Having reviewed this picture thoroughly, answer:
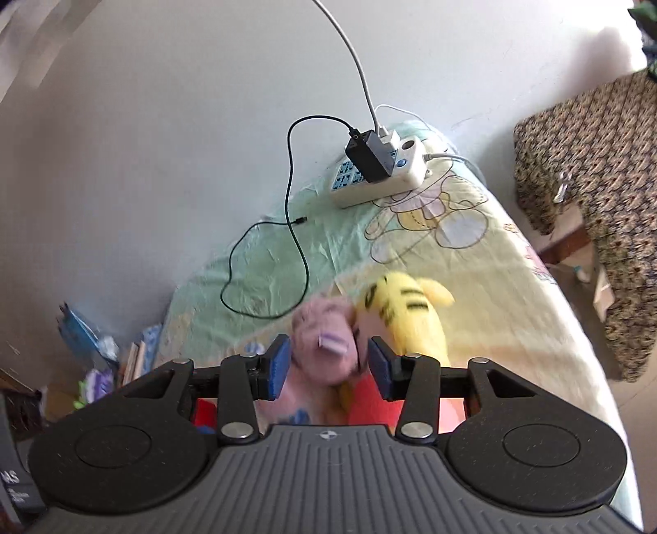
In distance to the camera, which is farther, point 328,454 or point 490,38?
point 490,38

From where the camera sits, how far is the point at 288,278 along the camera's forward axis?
0.487 m

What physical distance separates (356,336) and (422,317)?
0.062m

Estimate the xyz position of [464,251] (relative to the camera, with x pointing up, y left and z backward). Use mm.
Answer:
(15, -145, -310)

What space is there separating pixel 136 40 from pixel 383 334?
64.4 centimetres

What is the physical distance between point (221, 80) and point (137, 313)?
78.3 cm

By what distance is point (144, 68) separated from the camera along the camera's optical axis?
0.415 meters

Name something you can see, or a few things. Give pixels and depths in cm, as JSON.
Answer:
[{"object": "mauve plush", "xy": [327, 353], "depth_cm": 19.3}]

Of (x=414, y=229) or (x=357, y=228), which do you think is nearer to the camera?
(x=414, y=229)

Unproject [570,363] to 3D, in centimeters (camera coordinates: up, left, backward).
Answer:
(-7.8, -19.2, -17.9)

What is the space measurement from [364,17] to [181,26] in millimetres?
334

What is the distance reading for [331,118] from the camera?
543 millimetres

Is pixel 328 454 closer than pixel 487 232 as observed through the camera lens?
Yes

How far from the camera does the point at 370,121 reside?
557mm

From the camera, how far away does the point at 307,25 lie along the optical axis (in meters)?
0.416

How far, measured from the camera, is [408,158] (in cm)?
41.0

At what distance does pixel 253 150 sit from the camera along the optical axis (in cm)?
57.8

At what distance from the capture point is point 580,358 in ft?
0.576
